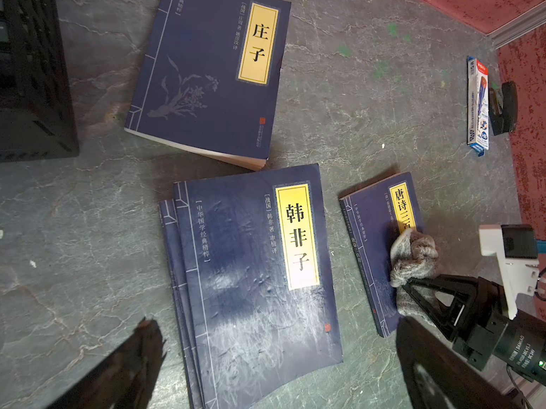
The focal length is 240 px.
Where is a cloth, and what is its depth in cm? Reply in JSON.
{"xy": [413, 249], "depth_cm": 33.6}
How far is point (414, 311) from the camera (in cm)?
32.4
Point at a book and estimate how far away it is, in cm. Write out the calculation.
Position in the image: (205, 94)
Edges: (146, 50), (278, 87)
Size in the image = √((278 - 146)² + (87 - 50)²) = 137 px
Actual size ≈ 13.1 cm
Depth = focal length · actual size / size in the image = 240 · 13.1 / 137 = 22.9 cm
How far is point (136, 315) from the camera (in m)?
0.204
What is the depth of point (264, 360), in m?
0.199
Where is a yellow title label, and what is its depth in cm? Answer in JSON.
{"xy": [399, 190], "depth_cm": 36.2}
